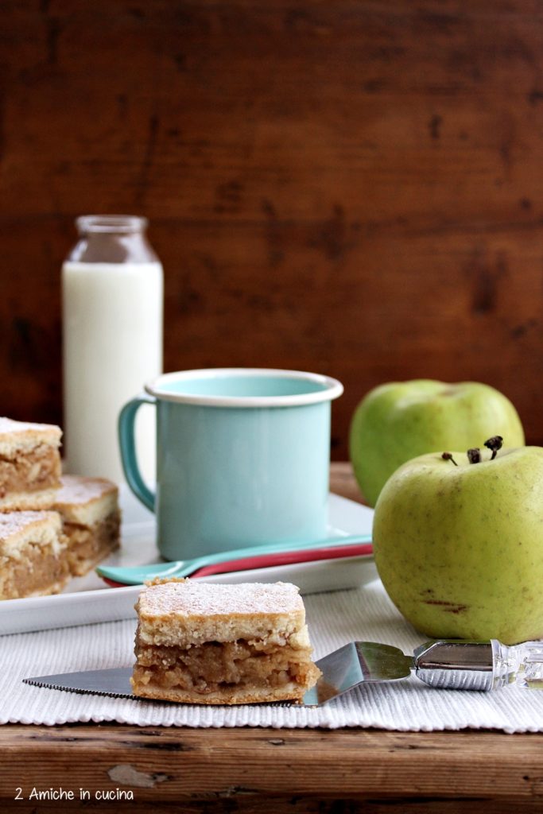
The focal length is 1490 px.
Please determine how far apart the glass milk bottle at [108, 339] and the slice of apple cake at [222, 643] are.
approx. 33.0 centimetres
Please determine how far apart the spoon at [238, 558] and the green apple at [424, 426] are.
approx. 15.7 centimetres
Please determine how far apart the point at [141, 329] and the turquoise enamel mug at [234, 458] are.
approx. 20.8 centimetres
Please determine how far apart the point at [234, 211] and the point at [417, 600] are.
approx. 41.0 centimetres
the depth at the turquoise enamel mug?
approx. 63.6 centimetres
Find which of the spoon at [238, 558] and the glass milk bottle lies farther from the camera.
the glass milk bottle
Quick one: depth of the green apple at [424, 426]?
approx. 73.4 centimetres
